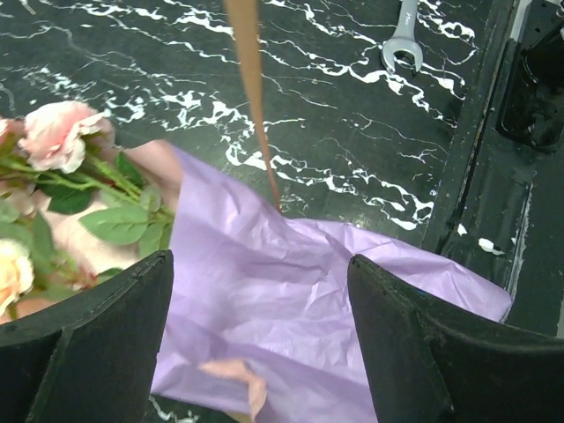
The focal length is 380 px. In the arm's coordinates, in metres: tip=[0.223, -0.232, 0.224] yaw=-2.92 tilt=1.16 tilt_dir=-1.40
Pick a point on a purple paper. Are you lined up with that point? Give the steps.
Purple paper: at (259, 303)
Going straight down, the gripper lands at: (242, 290)
Gap right in the image ~ 0.013 m
Gap up in the image ~ -0.009 m
Image right, in the arm's axes = (cos(yaw), sin(yaw)) = (cos(-2.92), sin(-2.92)) = (-0.976, -0.220)
Image up, in the arm's axes = (-sin(yaw), cos(yaw)) = (0.220, -0.976)
Move = gap right * image right + gap up * image up = 0.013 * (-0.976, -0.220) + (-0.009) * (0.220, -0.976) = (-0.015, 0.006) m
Goal = tip + move = (0.223, -0.232) + (-0.015, 0.006) = (0.208, -0.226) m
Distance to move = sqrt((-0.015)**2 + 0.006**2) = 0.016 m
Lined up (within 0.02 m)? 0.016 < 0.02, so yes
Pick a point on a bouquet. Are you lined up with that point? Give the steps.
Bouquet: at (31, 166)
Going straight down, the gripper lands at: (242, 290)
Gap right in the image ~ -0.184 m
Gap up in the image ~ 0.108 m
Image right, in the arm's axes = (cos(yaw), sin(yaw)) = (cos(-2.92), sin(-2.92)) = (-0.976, -0.220)
Image up, in the arm's axes = (-sin(yaw), cos(yaw)) = (0.220, -0.976)
Move = gap right * image right + gap up * image up = -0.184 * (-0.976, -0.220) + 0.108 * (0.220, -0.976) = (0.203, -0.065) m
Goal = tip + move = (0.223, -0.232) + (0.203, -0.065) = (0.426, -0.297) m
Distance to move = sqrt(0.203**2 + (-0.065)**2) = 0.213 m
Lined up (within 0.02 m)? 0.213 >= 0.02, so no
